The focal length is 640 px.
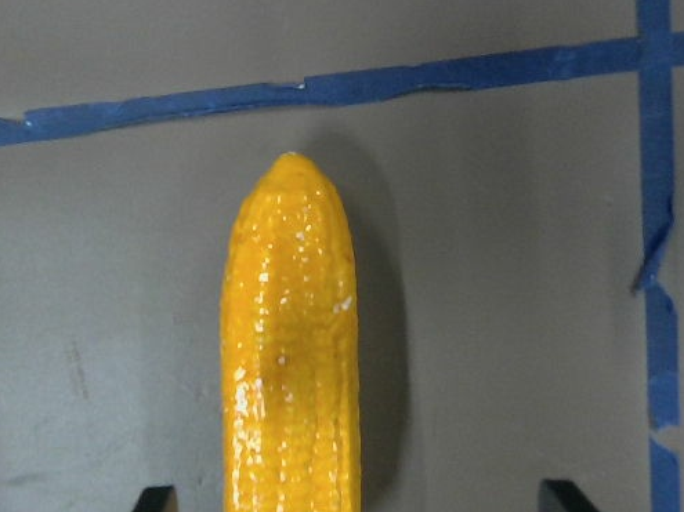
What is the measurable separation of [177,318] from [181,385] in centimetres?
2.3

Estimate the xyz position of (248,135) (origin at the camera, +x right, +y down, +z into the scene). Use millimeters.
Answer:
(-29, -37, 197)

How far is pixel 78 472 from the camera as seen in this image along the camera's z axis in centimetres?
21.5

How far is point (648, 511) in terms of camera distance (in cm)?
21.7

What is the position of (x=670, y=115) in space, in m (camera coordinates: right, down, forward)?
(0.098, -0.042, 0.196)

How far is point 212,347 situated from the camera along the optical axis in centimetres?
20.8

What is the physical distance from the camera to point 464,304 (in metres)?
0.21

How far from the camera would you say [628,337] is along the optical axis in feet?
0.68

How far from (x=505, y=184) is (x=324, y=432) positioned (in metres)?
0.09

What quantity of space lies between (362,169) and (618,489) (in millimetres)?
136

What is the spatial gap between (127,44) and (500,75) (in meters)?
0.11

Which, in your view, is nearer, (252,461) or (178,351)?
(252,461)

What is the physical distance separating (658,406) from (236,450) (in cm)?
13.6

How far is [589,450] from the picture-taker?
0.21m

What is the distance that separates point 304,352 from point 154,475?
0.08 m

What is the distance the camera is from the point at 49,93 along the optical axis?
19.5cm

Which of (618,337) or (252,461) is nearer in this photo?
(252,461)

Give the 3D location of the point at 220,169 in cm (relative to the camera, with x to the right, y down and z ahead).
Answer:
(-3.8, -2.7, 19.9)

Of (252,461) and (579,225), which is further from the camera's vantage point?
(579,225)

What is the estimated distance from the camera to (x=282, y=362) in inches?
6.80

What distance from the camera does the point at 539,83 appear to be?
195 mm
